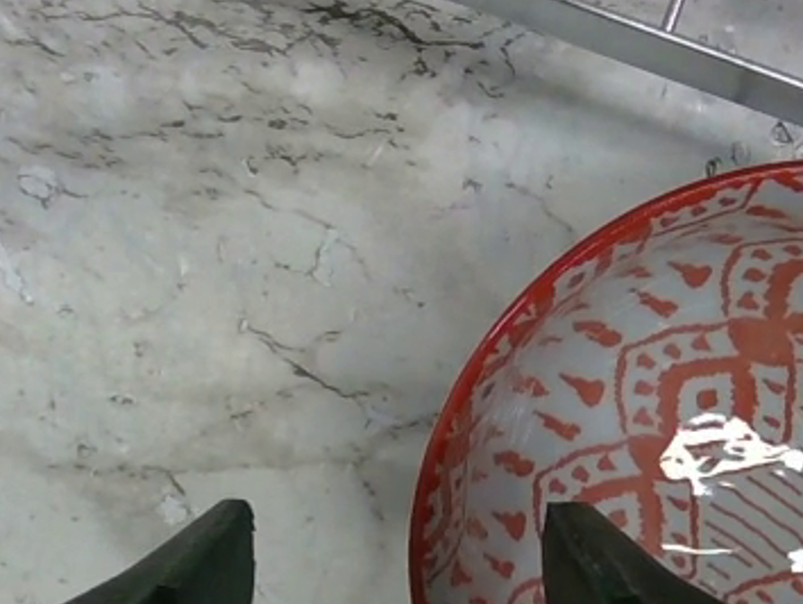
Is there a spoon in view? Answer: No, there isn't.
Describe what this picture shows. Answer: A bowl with a red rim and red patterns sits on a marble-look surface, with dark gripper fingers at the bottom and a metal rail or rack at the top right.
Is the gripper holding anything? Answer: No, the gripper doesn't appear to be holding anything.
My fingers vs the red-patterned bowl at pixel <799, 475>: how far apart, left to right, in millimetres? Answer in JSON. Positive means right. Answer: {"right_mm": 79}
